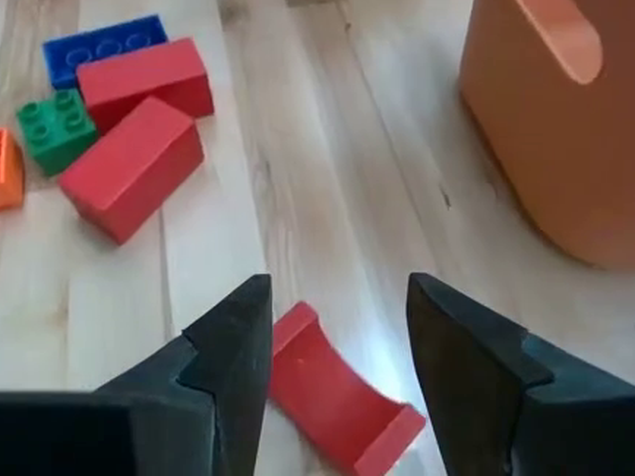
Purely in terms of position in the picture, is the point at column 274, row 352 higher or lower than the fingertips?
lower
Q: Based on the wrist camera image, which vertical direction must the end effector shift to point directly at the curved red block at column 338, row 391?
down
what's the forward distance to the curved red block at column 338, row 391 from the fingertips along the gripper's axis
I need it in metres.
0.049
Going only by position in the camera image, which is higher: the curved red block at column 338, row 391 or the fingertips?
the fingertips
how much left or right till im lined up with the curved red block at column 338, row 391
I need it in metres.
0.008 right
